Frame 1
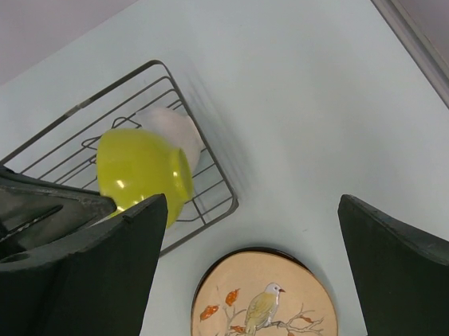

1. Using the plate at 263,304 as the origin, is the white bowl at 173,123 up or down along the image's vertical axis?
Up.
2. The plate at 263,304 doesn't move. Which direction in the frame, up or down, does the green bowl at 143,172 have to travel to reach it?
Down.
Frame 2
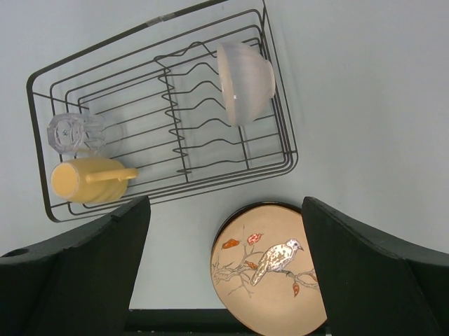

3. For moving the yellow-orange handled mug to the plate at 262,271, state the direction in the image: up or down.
Down.
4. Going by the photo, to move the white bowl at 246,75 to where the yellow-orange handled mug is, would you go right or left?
Left.
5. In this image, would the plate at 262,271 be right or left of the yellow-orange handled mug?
Right.
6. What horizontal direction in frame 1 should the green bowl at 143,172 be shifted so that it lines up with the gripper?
Right.
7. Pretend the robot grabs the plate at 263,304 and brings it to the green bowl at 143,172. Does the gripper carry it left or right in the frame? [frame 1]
Left.
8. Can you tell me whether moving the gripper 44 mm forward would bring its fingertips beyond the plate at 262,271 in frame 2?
No.
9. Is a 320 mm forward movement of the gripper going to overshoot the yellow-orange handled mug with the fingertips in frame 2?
Yes.
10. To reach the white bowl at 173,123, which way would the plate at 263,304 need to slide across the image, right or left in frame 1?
Left.
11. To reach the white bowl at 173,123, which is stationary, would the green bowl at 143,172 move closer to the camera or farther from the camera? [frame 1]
Farther.
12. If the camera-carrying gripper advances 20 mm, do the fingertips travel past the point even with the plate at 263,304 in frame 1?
No.
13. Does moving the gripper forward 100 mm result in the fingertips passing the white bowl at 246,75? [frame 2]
No.
